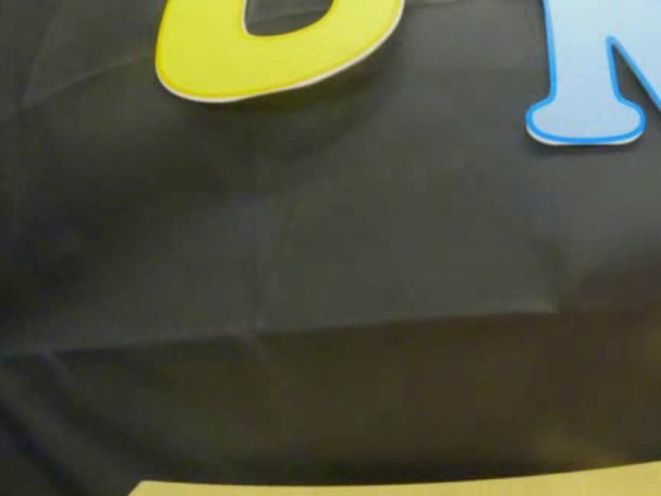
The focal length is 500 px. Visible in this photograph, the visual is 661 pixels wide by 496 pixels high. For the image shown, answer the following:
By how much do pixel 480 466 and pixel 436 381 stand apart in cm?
12.3

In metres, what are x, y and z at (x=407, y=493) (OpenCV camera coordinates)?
(0.067, 0.276, 0.423)

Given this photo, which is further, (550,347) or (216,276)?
(216,276)

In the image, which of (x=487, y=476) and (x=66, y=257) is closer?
(x=487, y=476)

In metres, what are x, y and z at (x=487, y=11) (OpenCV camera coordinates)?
(0.145, -0.316, 0.477)

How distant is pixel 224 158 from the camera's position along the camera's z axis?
54.5 cm

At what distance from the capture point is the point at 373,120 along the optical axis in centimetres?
50.7

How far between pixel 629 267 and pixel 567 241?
0.068m

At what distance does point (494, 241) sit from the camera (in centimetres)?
46.6

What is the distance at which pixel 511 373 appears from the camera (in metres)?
0.439

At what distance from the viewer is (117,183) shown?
0.587 m

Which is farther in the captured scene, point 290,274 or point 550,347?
point 290,274

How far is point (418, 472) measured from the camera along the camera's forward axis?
18.57 inches

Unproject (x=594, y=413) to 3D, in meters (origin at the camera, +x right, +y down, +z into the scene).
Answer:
(0.267, 0.186, 0.413)

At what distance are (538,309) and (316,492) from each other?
0.320 m

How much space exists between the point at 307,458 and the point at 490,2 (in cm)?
62.7

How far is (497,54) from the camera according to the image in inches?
18.60

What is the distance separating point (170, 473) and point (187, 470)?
3.3 centimetres

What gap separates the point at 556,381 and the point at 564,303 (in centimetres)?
9.1

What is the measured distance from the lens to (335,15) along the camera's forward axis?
529 mm

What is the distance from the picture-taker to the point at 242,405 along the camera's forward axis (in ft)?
1.735
